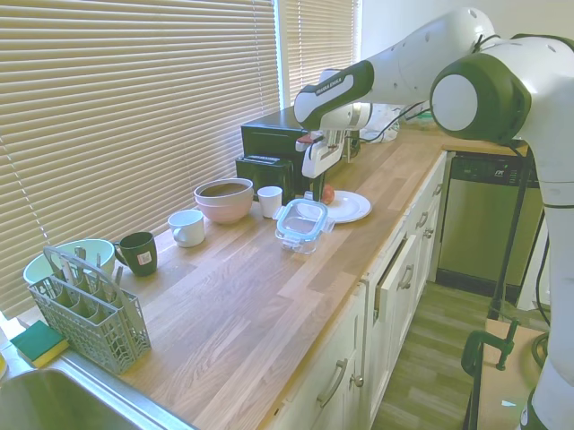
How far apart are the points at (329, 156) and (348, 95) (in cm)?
31.1
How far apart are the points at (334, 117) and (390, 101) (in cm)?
16.4
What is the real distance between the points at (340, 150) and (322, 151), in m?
0.141
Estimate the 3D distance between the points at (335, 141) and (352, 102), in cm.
24.4
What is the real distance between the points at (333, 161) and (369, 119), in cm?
20.5
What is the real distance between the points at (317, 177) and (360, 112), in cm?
23.9
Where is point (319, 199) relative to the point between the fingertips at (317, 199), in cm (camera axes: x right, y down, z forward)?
0.4, 0.1, -1.2
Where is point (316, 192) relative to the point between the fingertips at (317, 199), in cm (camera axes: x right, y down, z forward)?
-0.7, -1.9, -1.9
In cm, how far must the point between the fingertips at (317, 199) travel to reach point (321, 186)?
5.0
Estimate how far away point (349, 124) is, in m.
0.796
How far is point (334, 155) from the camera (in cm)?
98.7
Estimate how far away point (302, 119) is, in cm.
77.3
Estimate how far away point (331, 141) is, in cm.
90.2
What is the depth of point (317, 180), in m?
0.979
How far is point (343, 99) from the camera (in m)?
0.660
